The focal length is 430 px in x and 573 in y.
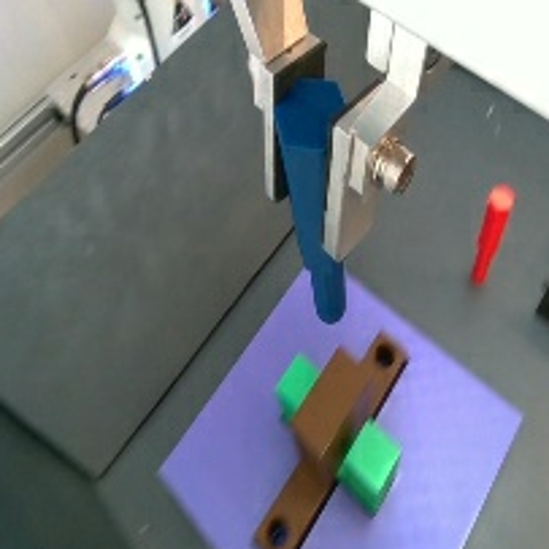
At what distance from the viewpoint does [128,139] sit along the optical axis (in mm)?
453

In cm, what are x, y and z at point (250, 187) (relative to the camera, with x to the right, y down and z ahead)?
(-2.9, -7.8, 51.6)

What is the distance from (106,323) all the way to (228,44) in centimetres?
27.5

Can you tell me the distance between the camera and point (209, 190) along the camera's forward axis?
49.4 cm

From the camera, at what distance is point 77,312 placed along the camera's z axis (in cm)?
43.4

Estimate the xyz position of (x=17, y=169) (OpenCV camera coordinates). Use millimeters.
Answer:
(-453, -139, 761)

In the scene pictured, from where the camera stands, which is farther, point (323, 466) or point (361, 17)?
point (361, 17)

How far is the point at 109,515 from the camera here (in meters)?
0.425

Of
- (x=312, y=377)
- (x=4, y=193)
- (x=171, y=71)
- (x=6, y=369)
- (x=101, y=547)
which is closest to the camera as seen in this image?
(x=312, y=377)

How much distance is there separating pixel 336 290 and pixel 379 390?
21.5cm

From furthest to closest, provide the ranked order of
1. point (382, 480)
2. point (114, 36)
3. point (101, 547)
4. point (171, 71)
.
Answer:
1. point (114, 36)
2. point (171, 71)
3. point (101, 547)
4. point (382, 480)

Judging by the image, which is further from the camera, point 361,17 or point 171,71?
point 361,17

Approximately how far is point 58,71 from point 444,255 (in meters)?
0.748

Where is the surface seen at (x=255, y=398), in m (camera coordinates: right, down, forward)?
(-0.018, 0.089, 0.400)

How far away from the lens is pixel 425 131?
0.587m

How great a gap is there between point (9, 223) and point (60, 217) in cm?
4.3

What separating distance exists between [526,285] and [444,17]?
0.468 m

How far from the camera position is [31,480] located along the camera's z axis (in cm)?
37.8

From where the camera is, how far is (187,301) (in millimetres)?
483

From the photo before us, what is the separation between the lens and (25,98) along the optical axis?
2.624 ft

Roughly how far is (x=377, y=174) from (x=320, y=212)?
3.2 cm

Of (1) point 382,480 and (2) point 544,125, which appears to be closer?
(1) point 382,480

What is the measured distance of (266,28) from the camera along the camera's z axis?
0.128 m
